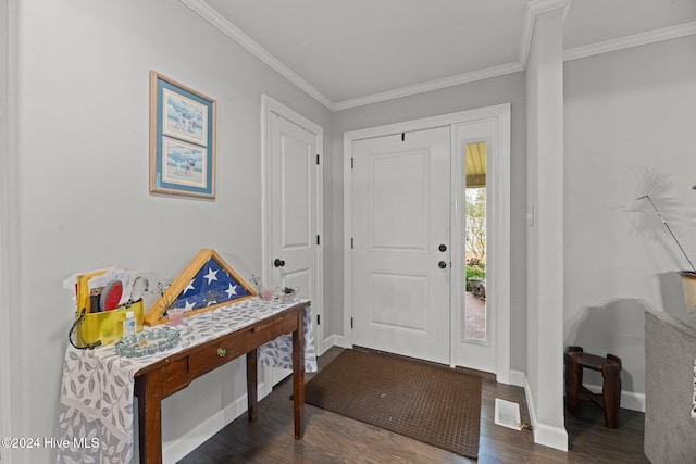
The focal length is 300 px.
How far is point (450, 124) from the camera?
8.63 ft

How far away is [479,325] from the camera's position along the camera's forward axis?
2.60 meters

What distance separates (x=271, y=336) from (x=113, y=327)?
26.7 inches

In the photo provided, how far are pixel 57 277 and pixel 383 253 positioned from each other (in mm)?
2320

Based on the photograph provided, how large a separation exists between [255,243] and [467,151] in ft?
6.31

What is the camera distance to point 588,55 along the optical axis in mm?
2166

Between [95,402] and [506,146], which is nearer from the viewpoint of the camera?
[95,402]

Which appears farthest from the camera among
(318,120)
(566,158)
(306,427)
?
(318,120)

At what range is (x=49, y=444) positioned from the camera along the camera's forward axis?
3.81 ft

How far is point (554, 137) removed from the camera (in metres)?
1.69

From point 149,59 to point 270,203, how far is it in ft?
3.55

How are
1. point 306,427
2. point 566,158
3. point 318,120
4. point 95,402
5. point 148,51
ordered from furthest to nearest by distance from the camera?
point 318,120
point 566,158
point 306,427
point 148,51
point 95,402

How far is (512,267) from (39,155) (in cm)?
285

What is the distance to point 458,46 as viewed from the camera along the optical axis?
2.17m

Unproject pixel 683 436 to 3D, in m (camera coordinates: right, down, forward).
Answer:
(1.33, 0.81, 1.19)

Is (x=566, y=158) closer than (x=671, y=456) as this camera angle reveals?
No

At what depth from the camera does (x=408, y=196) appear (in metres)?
2.82

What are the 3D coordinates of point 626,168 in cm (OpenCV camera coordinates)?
(193, -44, 207)

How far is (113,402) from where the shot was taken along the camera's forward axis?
102 cm

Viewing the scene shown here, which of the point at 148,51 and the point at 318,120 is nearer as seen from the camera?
the point at 148,51

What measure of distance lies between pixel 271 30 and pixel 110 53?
101 cm

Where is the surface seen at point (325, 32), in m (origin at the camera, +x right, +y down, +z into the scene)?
(-0.15, -1.34, 2.01)

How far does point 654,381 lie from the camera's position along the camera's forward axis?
55.9 inches
